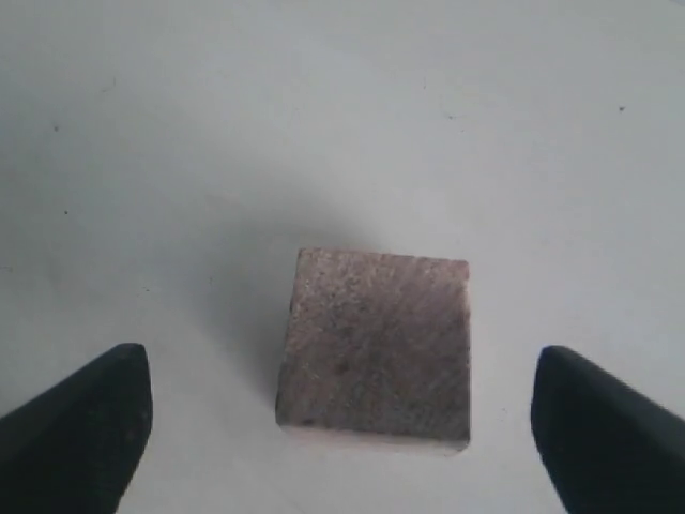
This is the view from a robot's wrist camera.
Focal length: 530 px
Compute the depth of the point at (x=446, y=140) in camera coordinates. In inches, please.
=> 8.7 in
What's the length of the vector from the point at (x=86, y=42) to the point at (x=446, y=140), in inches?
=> 7.1 in
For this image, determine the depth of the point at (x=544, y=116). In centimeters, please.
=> 22.3 cm
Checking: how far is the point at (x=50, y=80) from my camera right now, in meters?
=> 0.250 m
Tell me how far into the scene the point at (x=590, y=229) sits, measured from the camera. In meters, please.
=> 0.199 m
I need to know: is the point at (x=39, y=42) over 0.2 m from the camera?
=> yes
